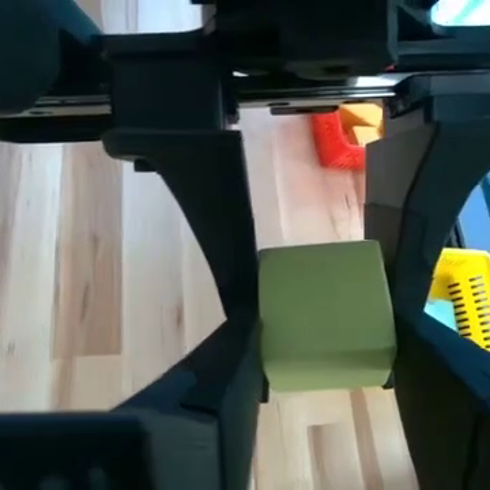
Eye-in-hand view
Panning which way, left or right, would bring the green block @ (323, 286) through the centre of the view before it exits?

Right

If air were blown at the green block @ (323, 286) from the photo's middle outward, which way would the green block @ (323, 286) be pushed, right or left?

Right

